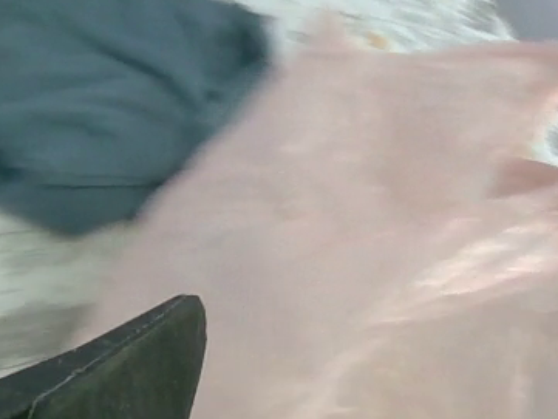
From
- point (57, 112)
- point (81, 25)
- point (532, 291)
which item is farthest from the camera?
point (81, 25)

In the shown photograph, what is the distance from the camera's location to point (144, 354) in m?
0.121

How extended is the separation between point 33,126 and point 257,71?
0.671ft

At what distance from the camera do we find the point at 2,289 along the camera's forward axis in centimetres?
51.2

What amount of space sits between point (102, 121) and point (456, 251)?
1.160 ft

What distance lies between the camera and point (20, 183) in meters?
0.495

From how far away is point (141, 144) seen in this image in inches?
21.24

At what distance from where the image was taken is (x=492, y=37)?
32.06 inches

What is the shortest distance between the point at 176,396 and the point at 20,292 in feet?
1.352

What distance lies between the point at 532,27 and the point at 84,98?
23.66 inches

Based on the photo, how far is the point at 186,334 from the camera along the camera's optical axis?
141mm

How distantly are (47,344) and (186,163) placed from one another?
6.59 inches

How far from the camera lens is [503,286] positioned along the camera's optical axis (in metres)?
0.252

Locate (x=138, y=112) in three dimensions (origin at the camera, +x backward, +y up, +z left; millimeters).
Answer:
(-553, 76, 106)

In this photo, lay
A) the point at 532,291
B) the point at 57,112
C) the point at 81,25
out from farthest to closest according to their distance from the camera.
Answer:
the point at 81,25 → the point at 57,112 → the point at 532,291

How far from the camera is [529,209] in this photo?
249mm

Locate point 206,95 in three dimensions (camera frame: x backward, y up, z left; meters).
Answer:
(-0.607, 0.100, 0.060)

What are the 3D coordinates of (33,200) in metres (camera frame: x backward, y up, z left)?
(-0.504, 0.006, 0.167)

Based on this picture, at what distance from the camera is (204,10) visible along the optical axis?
0.645 meters

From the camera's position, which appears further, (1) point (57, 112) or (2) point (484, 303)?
(1) point (57, 112)

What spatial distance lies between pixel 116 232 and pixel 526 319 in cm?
37.3

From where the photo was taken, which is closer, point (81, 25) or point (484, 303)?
point (484, 303)
